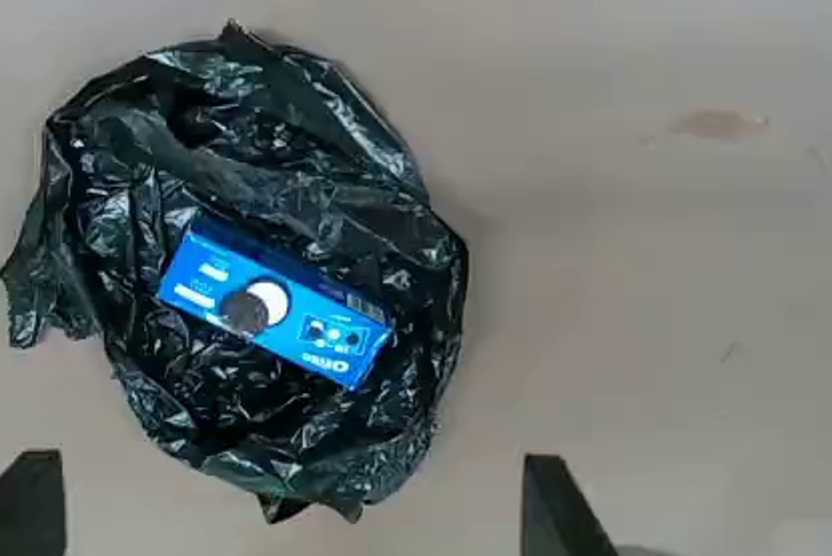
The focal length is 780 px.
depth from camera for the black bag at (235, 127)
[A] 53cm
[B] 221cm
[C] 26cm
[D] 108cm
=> A
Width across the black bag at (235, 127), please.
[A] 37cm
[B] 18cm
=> A
